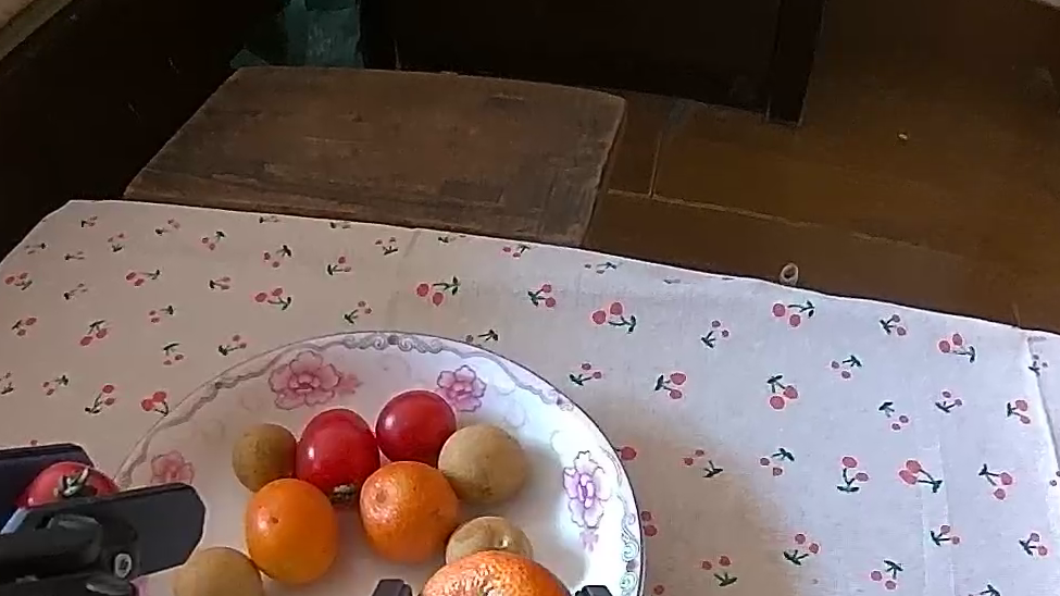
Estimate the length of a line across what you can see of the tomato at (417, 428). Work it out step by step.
Actual size ≈ 2.5 cm
Opposite edges: (384, 409), (444, 444)
Apparent size = √((444 − 384)² + (444 − 409)²) = 69 px
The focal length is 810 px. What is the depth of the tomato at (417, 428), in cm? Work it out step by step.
Depth = focal length × actual size / apparent size = 810 × 2.5 / 69 = 29.3 cm
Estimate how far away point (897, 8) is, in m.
1.023
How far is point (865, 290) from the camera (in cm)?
72.9
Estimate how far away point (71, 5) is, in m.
0.487
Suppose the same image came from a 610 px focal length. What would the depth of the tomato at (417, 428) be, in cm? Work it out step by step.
Depth = focal length × actual size / apparent size = 610 × 2.5 / 69 = 22.1 cm
